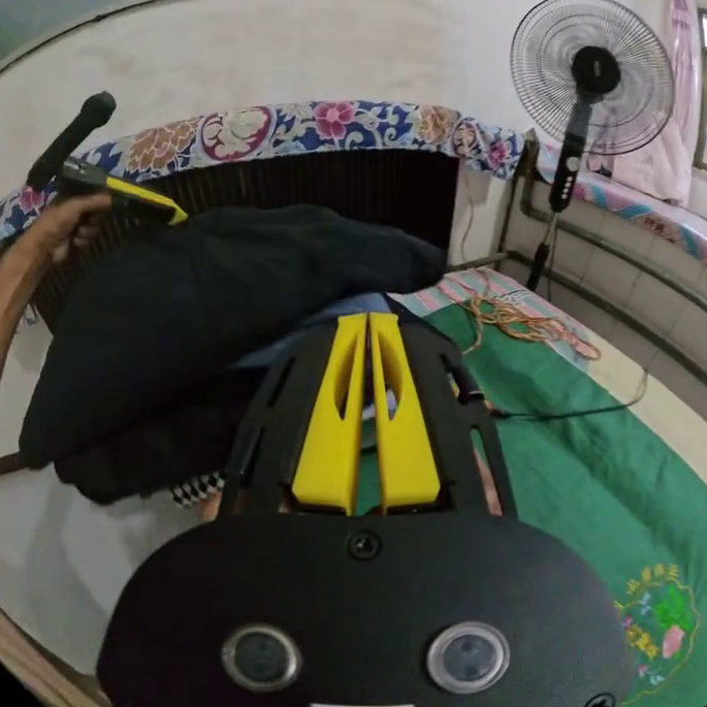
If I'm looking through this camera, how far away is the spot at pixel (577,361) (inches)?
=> Approx. 24.8 in.
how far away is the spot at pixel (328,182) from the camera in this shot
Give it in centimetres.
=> Approx. 72.0 cm.
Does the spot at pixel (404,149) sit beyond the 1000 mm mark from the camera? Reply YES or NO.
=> NO.
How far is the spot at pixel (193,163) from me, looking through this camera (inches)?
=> Approx. 20.7 in.
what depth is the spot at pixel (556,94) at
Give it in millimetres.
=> Approx. 492 mm.
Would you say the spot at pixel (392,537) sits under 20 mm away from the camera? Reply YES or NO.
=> NO.
